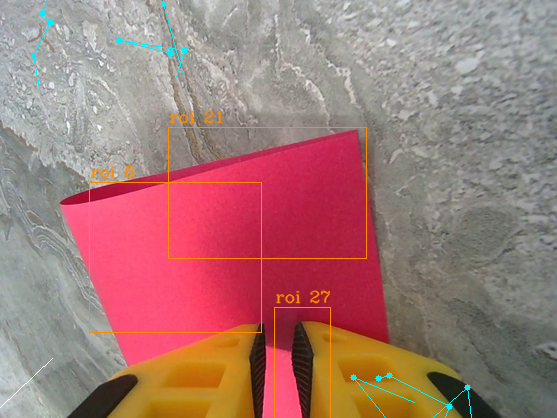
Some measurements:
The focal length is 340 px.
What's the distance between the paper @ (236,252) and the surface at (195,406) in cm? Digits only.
3.6
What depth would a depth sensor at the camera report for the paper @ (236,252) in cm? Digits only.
8.6
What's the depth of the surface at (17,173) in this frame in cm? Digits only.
17.1
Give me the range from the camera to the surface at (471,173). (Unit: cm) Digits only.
6.6
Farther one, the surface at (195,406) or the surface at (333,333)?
surface at (333,333)
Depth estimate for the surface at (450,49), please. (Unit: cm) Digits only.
6.4
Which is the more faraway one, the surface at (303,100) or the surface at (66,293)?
surface at (66,293)
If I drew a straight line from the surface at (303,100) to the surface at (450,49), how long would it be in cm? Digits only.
3.3
